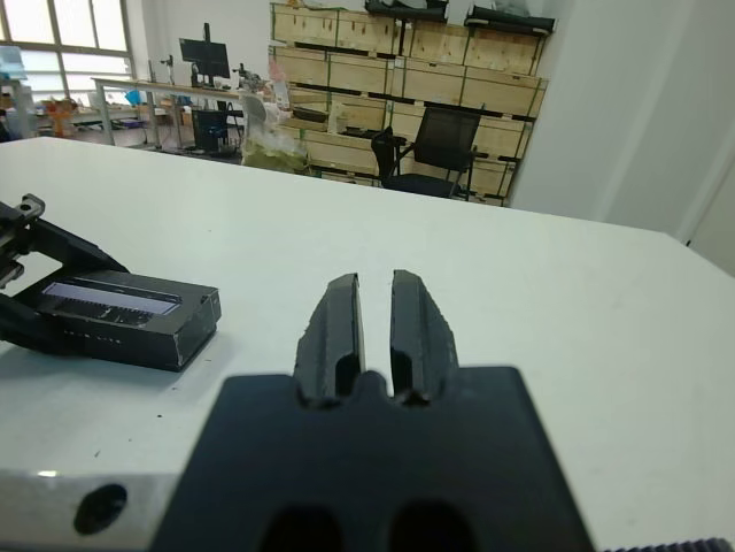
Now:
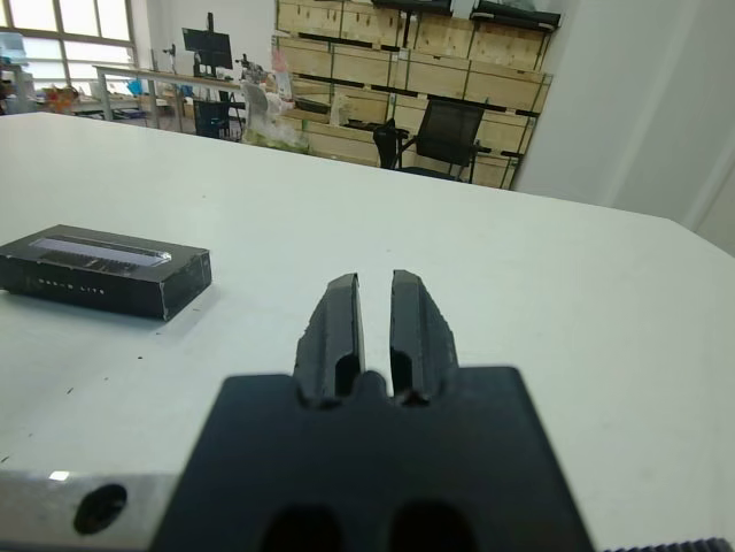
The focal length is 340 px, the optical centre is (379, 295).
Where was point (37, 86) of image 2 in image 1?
[36, 99]
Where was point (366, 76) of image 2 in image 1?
[363, 84]
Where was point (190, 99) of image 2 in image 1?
[188, 108]
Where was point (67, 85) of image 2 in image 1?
[65, 97]
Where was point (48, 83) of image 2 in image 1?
[47, 95]
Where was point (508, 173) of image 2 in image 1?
[505, 177]
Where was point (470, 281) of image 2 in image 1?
[469, 313]
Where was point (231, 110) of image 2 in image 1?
[229, 119]
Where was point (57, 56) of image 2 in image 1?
[56, 68]
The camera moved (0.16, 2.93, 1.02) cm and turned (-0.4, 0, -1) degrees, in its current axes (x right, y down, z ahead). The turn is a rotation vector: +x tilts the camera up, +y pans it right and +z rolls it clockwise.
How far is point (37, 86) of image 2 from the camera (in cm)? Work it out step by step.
Match in image 1: (36, 99)
Lens distortion: too large to triangulate
Estimated depth ≈ 320.6 cm
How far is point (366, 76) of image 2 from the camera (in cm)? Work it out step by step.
Match in image 1: (363, 84)
Lens distortion: small
Corrected for the turn = (363, 84) rotated by (0.4, 0, 1) degrees = (367, 80)
Shift in y = 80 − 76 = 4 px, too small to triangulate
Estimated depth ≈ 261.2 cm
